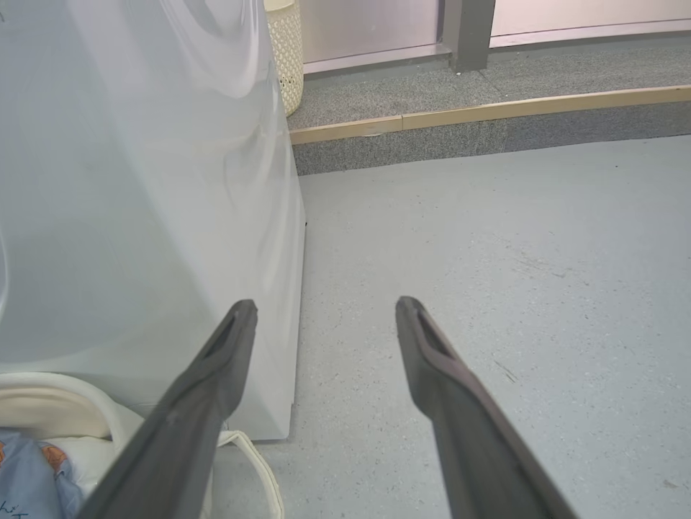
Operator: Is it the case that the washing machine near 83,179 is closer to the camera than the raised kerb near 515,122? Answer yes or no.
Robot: yes
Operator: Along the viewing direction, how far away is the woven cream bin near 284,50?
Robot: 73.0 centimeters
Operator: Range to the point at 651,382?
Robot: 43.4 centimeters
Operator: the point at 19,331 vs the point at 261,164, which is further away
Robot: the point at 261,164
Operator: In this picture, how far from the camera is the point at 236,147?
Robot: 30.2 centimeters
